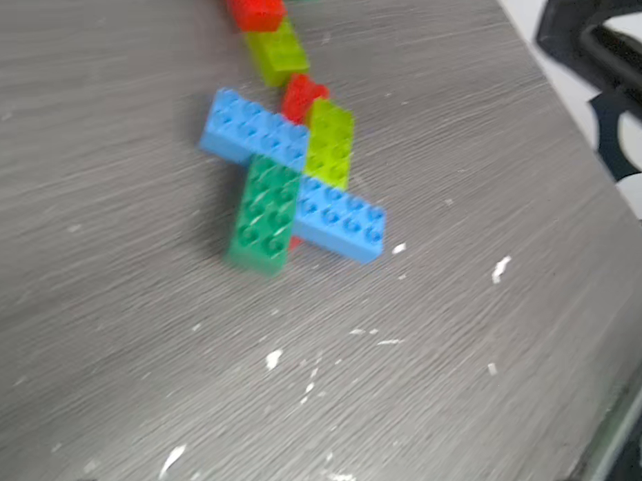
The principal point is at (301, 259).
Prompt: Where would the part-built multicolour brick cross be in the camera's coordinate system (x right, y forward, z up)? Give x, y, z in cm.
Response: [-1.4, 29.4, 6.0]

